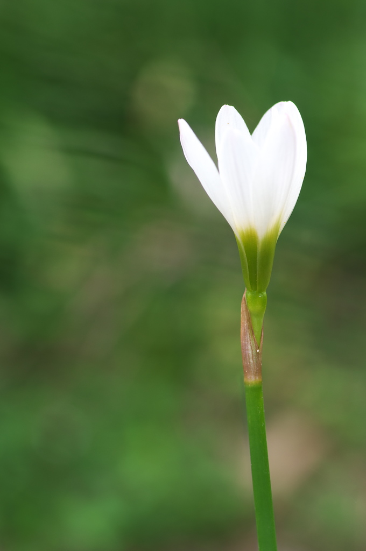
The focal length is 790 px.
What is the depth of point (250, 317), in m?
0.176
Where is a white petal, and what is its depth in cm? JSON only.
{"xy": [280, 165], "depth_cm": 16.9}
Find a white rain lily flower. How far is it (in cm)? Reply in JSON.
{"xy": [252, 181], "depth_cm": 17.0}
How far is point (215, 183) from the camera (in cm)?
17.3
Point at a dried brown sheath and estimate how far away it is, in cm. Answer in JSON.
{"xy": [250, 347], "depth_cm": 17.1}
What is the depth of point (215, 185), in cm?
17.4
